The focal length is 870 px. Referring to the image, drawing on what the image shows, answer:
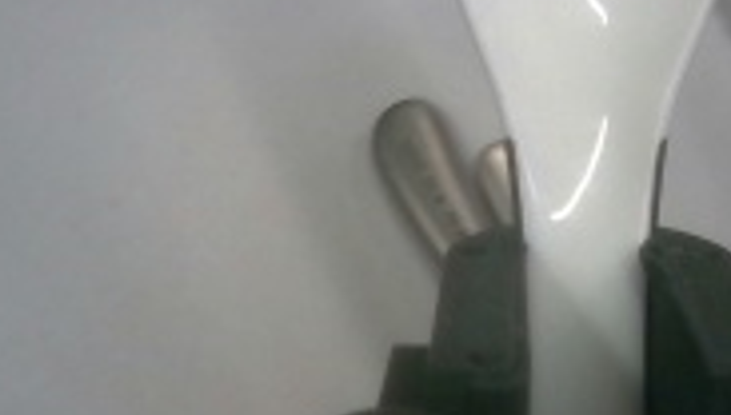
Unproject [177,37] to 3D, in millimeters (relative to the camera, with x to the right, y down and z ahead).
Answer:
(-44, -41, 222)

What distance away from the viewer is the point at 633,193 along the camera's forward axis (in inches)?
3.31

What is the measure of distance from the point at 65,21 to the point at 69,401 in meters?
0.093

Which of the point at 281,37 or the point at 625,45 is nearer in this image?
the point at 625,45

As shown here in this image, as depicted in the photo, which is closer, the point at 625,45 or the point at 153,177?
the point at 625,45

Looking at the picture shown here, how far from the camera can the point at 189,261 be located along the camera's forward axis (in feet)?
0.655

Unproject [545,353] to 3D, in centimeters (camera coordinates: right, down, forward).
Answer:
(1.8, 1.4, 8.3)

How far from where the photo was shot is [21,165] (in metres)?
0.213

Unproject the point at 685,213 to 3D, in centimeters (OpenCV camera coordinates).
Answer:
(7.3, 0.1, 19.0)

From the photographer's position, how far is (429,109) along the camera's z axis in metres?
0.205

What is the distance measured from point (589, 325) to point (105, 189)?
0.149m

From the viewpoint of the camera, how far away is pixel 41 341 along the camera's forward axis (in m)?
0.197

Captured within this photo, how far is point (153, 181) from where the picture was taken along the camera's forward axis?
20.8 cm

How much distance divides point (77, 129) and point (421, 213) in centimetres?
8.3

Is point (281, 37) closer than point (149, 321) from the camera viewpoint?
No

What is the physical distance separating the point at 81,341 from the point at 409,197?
76 mm

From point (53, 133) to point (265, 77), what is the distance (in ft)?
0.164

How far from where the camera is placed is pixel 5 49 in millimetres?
225

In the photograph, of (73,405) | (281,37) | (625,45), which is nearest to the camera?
(625,45)

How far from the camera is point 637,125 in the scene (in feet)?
0.279

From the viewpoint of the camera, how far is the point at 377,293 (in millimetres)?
192

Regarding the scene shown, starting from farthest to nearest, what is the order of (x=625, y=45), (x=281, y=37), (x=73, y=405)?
1. (x=281, y=37)
2. (x=73, y=405)
3. (x=625, y=45)

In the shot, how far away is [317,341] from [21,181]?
78mm
